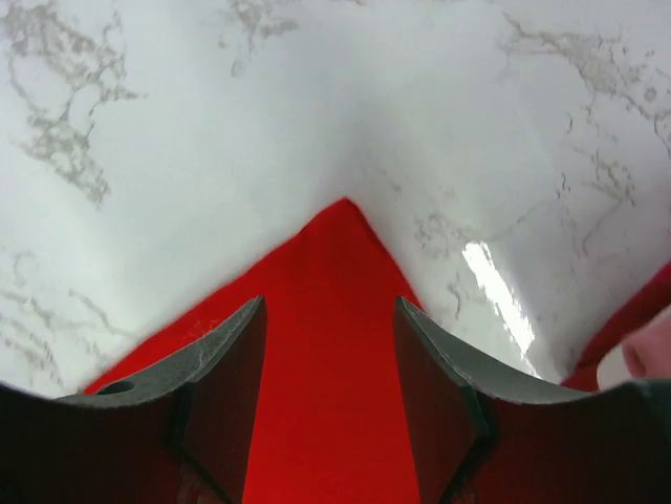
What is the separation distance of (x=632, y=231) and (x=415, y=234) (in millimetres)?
82

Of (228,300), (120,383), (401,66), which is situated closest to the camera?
(120,383)

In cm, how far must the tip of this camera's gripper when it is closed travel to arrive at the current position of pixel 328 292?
2.8

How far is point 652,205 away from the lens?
0.152 m

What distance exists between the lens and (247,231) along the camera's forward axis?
0.179m

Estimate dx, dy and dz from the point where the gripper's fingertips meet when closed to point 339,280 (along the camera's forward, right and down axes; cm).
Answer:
(2.6, 0.4, -0.9)

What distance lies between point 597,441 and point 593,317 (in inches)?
5.69

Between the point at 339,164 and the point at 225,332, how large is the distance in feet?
0.289

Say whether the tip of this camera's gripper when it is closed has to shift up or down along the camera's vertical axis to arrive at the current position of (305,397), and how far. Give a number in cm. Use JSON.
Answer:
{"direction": "down", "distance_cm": 4.4}

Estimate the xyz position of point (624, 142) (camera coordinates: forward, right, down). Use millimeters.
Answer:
(151, 108, -41)

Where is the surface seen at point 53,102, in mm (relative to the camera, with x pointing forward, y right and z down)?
(184, -127, -68)

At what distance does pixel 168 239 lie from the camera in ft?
0.611

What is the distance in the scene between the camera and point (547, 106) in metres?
0.153

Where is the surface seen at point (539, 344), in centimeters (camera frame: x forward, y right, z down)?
(16.7, 8.4, 3.8)

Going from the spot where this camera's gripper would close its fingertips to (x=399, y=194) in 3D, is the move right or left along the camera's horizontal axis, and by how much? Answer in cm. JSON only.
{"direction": "right", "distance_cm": 2.9}

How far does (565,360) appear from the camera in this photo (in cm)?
16.6

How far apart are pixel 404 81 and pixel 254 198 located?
0.255 ft

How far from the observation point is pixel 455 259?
0.167 metres

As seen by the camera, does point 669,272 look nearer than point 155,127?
Yes

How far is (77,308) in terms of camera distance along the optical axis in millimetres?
200

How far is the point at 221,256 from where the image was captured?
0.183m

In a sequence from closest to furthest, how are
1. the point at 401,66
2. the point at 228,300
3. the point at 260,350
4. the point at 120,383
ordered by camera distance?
the point at 120,383 → the point at 260,350 → the point at 401,66 → the point at 228,300

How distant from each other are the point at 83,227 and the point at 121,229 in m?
0.020

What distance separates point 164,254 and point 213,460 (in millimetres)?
123

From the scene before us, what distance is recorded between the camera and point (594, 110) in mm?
150

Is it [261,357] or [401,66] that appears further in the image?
[401,66]
